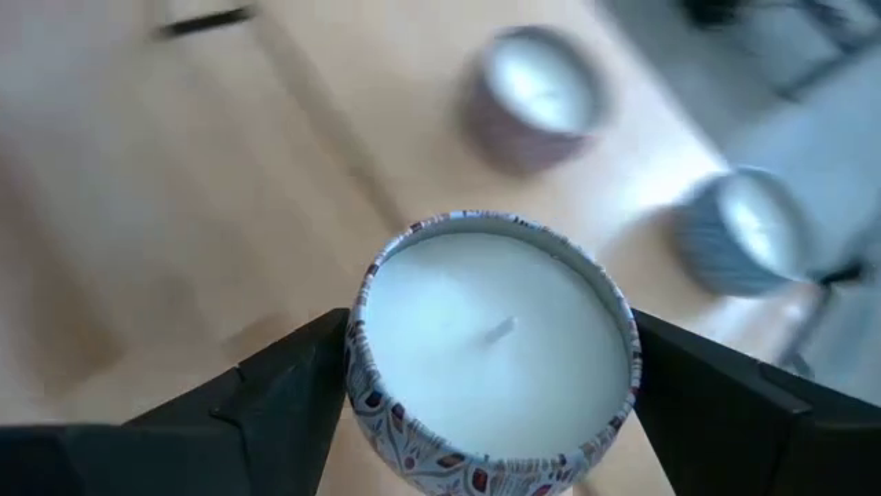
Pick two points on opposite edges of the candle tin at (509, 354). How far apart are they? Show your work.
Real span ≈ 5.7 cm
Endpoints: (347, 354), (639, 354)
Apparent span = 639 - 347 = 292 px
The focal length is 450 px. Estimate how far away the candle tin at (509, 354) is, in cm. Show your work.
Depth = focal length × real span / apparent span = 450 × 5.7 / 292 = 8.8 cm
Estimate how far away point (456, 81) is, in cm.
21.1
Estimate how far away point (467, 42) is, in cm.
22.3
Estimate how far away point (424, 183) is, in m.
0.18
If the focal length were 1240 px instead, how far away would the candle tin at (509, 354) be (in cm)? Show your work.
Depth = focal length × real span / apparent span = 1240 × 5.7 / 292 = 24.2 cm
